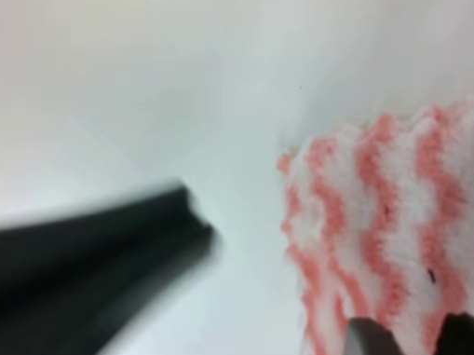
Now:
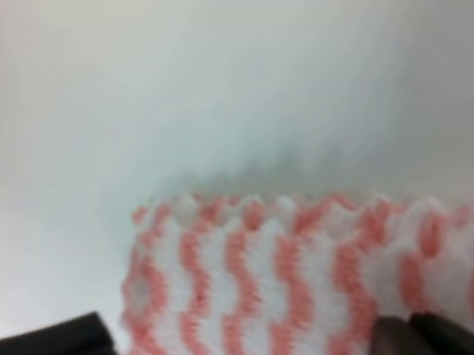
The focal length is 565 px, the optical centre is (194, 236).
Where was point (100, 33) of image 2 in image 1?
out of view
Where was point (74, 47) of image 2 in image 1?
out of view
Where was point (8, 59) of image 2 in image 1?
out of view
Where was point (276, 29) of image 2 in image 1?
out of view
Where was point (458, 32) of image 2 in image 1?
out of view
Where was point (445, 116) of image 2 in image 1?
out of view
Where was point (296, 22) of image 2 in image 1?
out of view
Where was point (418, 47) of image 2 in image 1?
out of view
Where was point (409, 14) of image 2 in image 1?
out of view
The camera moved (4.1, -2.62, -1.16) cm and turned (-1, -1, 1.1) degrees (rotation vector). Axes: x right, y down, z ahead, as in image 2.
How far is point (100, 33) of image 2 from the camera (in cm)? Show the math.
Same point in image 1: out of view, so can't triangulate
Depth by eye ≈ 18.6 cm
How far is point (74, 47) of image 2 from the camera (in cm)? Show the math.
Same point in image 1: out of view, so can't triangulate
Depth by eye ≈ 19.2 cm
